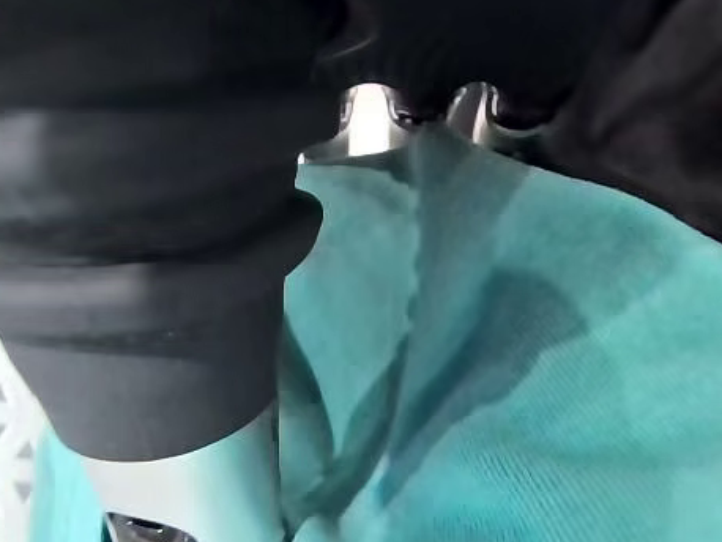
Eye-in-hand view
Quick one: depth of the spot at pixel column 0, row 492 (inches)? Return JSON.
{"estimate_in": 3.9}

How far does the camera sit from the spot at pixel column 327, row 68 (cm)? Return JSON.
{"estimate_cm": 6.5}

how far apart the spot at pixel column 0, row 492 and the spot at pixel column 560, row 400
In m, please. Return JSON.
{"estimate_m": 0.113}

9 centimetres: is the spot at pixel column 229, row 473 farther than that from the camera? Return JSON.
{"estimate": false}

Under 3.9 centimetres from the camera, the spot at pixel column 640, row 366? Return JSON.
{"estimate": false}

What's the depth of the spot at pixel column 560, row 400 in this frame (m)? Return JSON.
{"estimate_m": 0.073}

